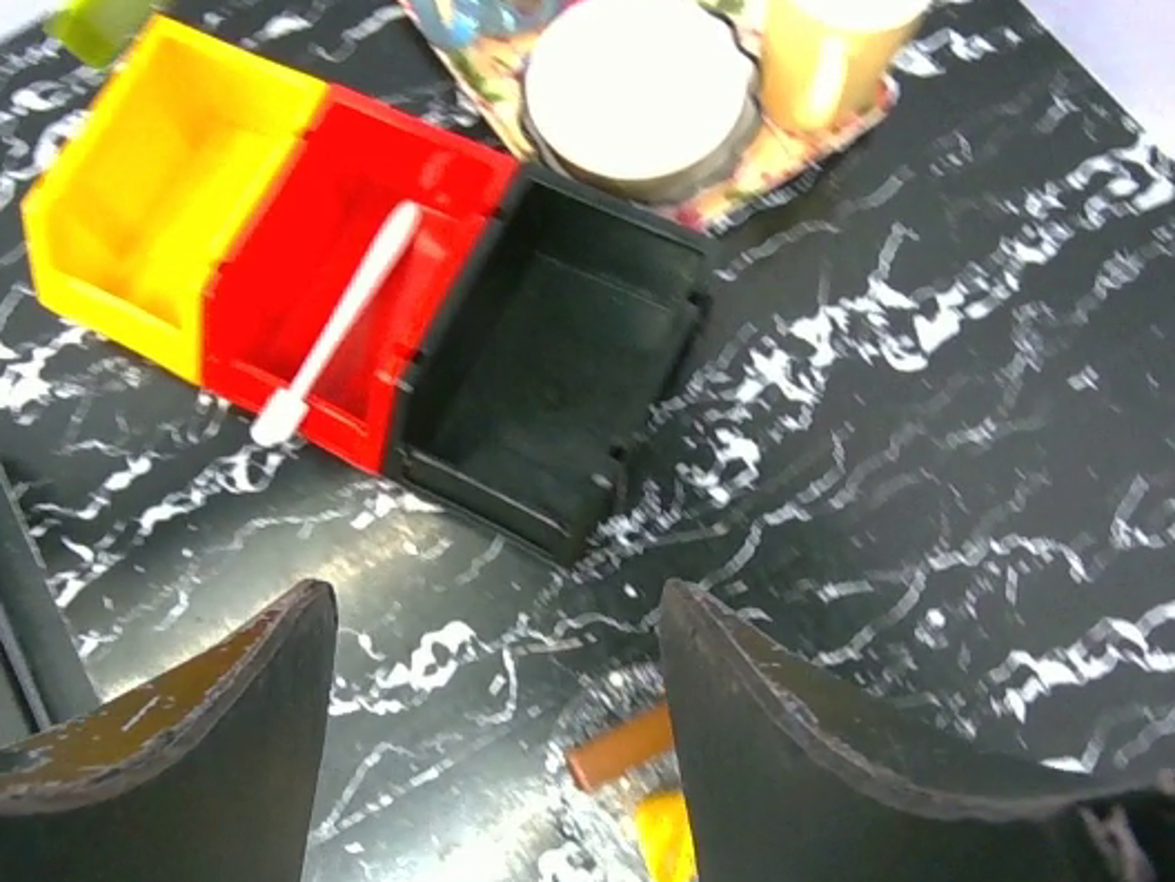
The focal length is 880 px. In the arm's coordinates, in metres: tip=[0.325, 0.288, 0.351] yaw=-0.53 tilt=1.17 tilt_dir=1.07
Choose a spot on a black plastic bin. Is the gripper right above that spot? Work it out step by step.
Black plastic bin: at (570, 317)
Spot straight below the gripper: (562, 709)
Error right in the image ~ 0.011 m
Error up in the image ~ 0.227 m
Image right, in the arm's axes = (cos(yaw), sin(yaw)) = (cos(-0.53), sin(-0.53)) = (0.863, -0.506)
Image up, in the arm's axes = (-sin(yaw), cos(yaw)) = (0.506, 0.863)
Move = error right * image right + error up * image up = 0.011 * (0.863, -0.506) + 0.227 * (0.506, 0.863) = (0.124, 0.190) m
Target = tip + move = (0.325, 0.288) + (0.124, 0.190) = (0.449, 0.478) m
Distance to move = sqrt(0.124**2 + 0.190**2) = 0.227 m
Lined up (within 0.02 m)? 0.227 >= 0.02, so no
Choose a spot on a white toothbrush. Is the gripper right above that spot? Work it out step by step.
White toothbrush: at (283, 415)
Spot straight below the gripper: (562, 709)
Error right in the image ~ -0.143 m
Error up in the image ~ 0.151 m
Image right, in the arm's axes = (cos(yaw), sin(yaw)) = (cos(-0.53), sin(-0.53)) = (0.863, -0.506)
Image up, in the arm's axes = (-sin(yaw), cos(yaw)) = (0.506, 0.863)
Move = error right * image right + error up * image up = -0.143 * (0.863, -0.506) + 0.151 * (0.506, 0.863) = (-0.047, 0.203) m
Target = tip + move = (0.325, 0.288) + (-0.047, 0.203) = (0.278, 0.491) m
Distance to move = sqrt((-0.047)**2 + 0.203**2) = 0.208 m
Lined up (within 0.02 m)? 0.208 >= 0.02, so no
